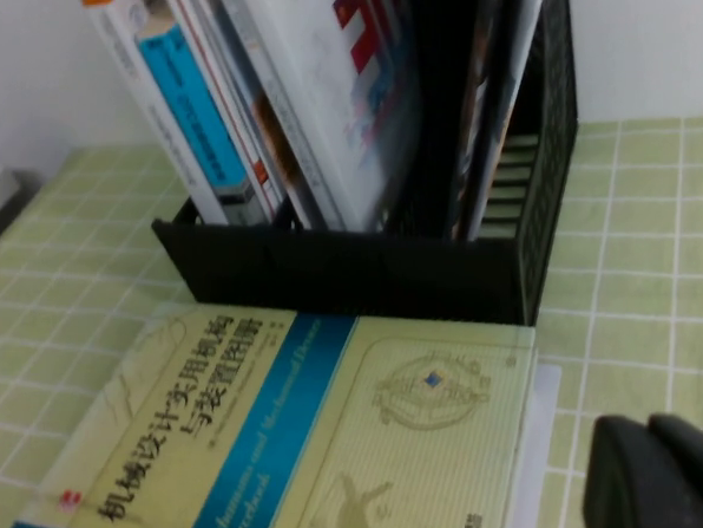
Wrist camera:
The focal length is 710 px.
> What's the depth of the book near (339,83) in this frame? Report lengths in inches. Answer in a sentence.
The book near (339,83) has a depth from the camera of 18.5 inches.
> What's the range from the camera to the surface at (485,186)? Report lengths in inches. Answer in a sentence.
The range from the camera to the surface at (485,186) is 17.0 inches.
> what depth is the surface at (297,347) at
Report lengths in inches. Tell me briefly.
The surface at (297,347) sits 17.9 inches from the camera.
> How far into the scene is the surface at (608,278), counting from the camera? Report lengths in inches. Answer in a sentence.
From the lens, the surface at (608,278) is about 19.7 inches away.
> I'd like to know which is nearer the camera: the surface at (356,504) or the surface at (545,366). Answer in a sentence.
Between the surface at (545,366) and the surface at (356,504), the nearer to the camera turns out to be the surface at (356,504).
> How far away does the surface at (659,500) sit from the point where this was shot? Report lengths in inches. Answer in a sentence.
In this image, the depth of the surface at (659,500) is roughly 3.4 inches.
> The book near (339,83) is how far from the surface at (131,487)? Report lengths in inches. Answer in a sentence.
Measured point to point, the surface at (131,487) and the book near (339,83) are 11.0 inches apart.
